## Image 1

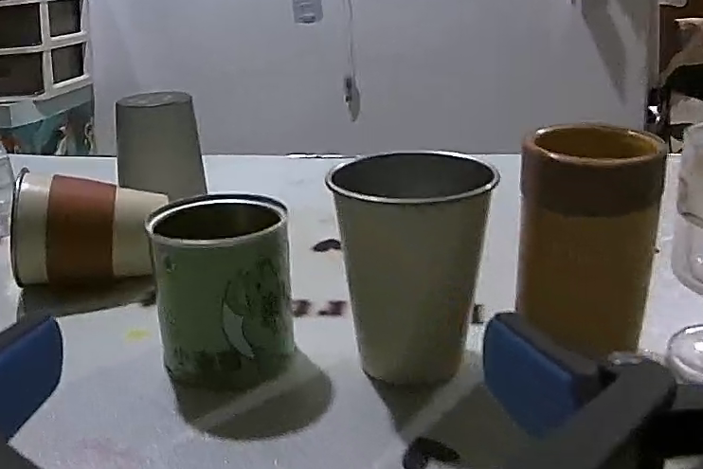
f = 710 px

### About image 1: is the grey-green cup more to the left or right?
left

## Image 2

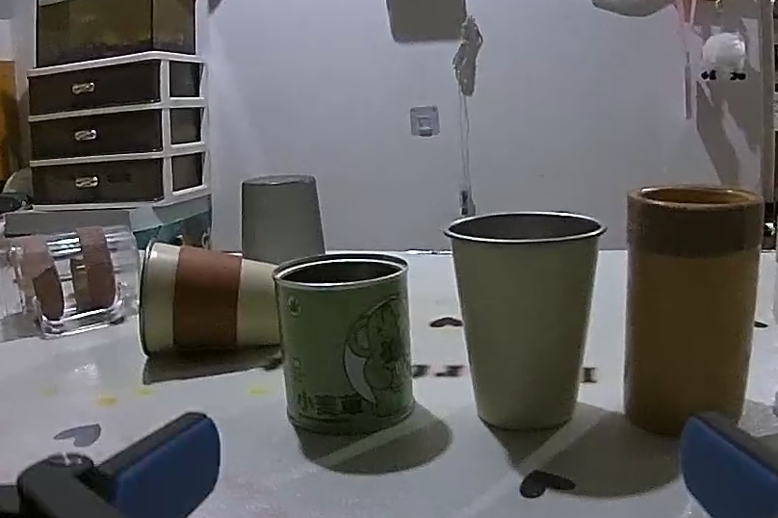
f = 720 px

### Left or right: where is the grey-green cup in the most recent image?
right

